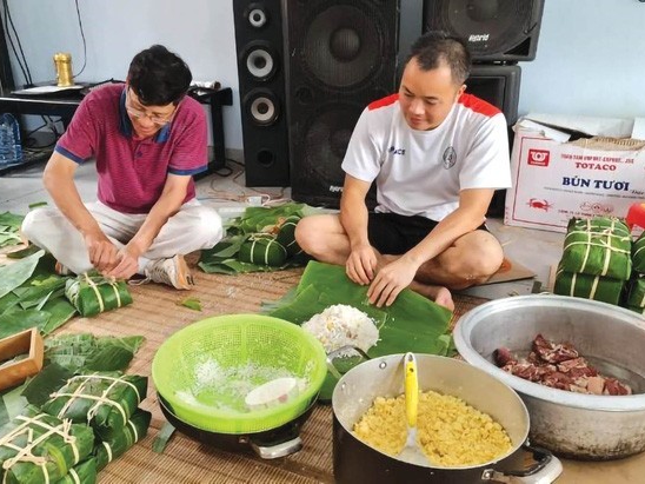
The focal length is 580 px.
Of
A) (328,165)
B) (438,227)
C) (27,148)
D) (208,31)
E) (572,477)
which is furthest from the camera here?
(27,148)

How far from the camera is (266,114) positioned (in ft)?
9.46

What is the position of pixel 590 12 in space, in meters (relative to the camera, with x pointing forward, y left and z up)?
(2.45, -1.14, 0.98)

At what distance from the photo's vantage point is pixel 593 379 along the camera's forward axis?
1.17 m

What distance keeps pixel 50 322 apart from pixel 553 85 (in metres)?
2.26

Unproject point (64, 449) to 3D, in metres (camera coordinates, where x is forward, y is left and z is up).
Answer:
(0.96, 0.43, -0.34)

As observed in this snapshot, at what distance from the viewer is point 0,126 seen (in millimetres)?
3512

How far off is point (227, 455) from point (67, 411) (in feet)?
1.02

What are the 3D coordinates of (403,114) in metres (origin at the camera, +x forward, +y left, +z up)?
(1.62, -0.23, 0.36)

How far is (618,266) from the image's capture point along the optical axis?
140cm

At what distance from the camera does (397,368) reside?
109cm

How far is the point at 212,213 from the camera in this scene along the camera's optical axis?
196cm

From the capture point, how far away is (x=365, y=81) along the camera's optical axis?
2.43 metres

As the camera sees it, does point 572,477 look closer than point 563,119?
Yes

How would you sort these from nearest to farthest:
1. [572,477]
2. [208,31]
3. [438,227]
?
[572,477]
[438,227]
[208,31]

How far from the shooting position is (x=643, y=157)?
84.7 inches

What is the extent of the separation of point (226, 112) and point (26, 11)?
4.82 feet

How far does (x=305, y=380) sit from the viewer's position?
44.6 inches

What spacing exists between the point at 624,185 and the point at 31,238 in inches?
84.1

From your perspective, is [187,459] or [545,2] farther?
[545,2]

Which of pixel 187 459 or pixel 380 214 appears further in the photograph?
pixel 380 214

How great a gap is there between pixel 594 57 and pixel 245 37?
5.21 ft

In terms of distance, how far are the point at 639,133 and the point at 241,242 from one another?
5.14ft
